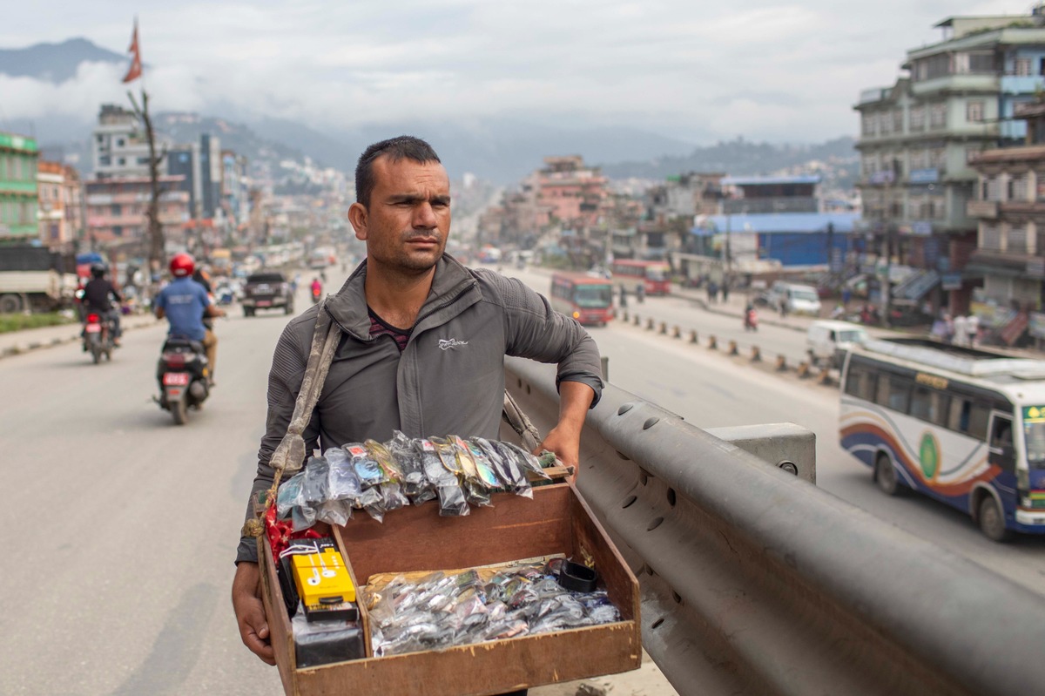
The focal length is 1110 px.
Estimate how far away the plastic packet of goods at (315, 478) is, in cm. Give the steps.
Edge pixels: (318, 456), (316, 507)
Real size: about 13.4 cm
Apparent size = sqrt((318 - 316)^2 + (507 - 456)^2) = 51 px
Distance = focal length * real size / apparent size = 1110 * 13.4 / 51 = 291.6 cm
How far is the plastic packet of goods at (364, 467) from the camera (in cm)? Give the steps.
Edge pixels: (354, 443), (375, 485)
Real size: about 12.4 cm
Apparent size = sqrt((375 - 354)^2 + (485 - 443)^2) = 47 px
Distance = focal length * real size / apparent size = 1110 * 12.4 / 47 = 292.9 cm
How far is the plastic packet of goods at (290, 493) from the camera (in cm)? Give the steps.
Edge pixels: (292, 476), (284, 519)
Real size: about 11.5 cm
Apparent size = sqrt((292 - 284)^2 + (519 - 476)^2) = 44 px
Distance = focal length * real size / apparent size = 1110 * 11.5 / 44 = 290.1 cm
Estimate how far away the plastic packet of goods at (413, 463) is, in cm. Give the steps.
Edge pixels: (395, 432), (423, 502)
Real size: about 20.5 cm
Apparent size = sqrt((423 - 395)^2 + (502 - 432)^2) = 75 px
Distance = focal length * real size / apparent size = 1110 * 20.5 / 75 = 303.4 cm
